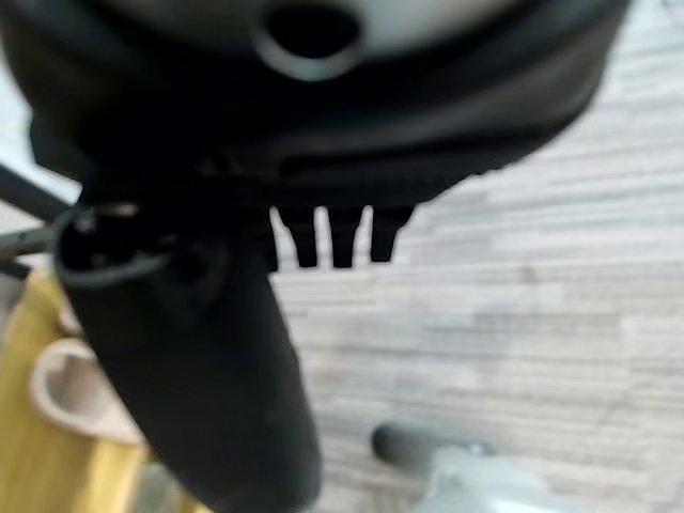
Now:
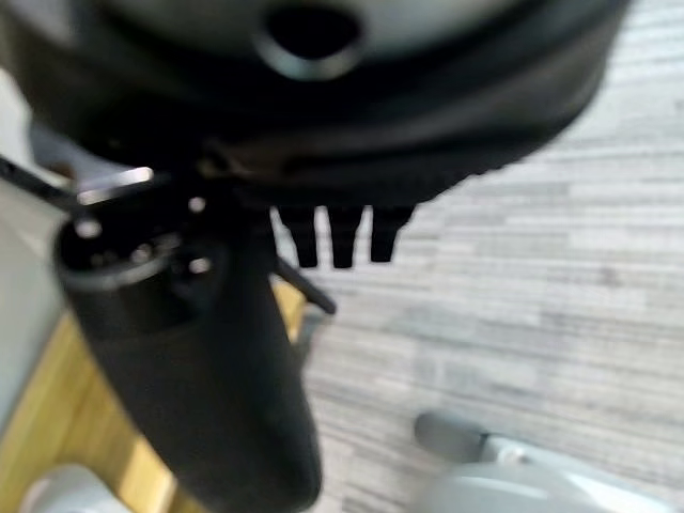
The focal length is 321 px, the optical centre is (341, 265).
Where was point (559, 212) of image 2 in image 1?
[482, 218]
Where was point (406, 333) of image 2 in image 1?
[356, 349]
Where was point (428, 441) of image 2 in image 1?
[386, 454]
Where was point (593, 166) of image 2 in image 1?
[507, 174]
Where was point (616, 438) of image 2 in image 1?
[552, 426]
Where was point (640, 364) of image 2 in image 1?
[565, 353]
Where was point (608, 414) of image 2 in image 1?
[543, 403]
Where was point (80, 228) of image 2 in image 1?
on the gripper
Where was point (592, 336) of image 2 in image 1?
[521, 331]
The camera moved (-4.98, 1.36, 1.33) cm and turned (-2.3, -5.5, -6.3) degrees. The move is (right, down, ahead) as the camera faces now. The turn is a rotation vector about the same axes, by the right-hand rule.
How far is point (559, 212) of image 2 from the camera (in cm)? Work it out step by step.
In image 1: (482, 218)
Lens distortion: small
Without the rotation = (482, 218) rotated by (2.3, 5.5, 6.3) degrees = (527, 221)
Disparity in x = 527 - 559 = -32 px
Pixels from centre = 527 - 341 = 186 px
Depth = (focal length × move right - pixels from centre × move ahead) / disparity = (321 × (-4.98) - 186 × 1.33) / (-32) = (-1598.58 - 247.38) / (-32) = -1845.96 / (-32) = 57.7 cm
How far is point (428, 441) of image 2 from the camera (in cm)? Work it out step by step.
In image 1: (386, 454)
Lens distortion: small
Without the rotation = (386, 454) rotated by (2.3, 5.5, 6.3) degrees = (396, 445)
Disparity in x = 396 - 428 = -32 px
Pixels from centre = 396 - 341 = 55 px
Depth = (focal length × move right - pixels from centre × move ahead) / disparity = (321 × (-4.98) - 55 × 1.33) / (-32) = (-1598.58 - 73.15) / (-32) = -1671.73 / (-32) = 52.2 cm
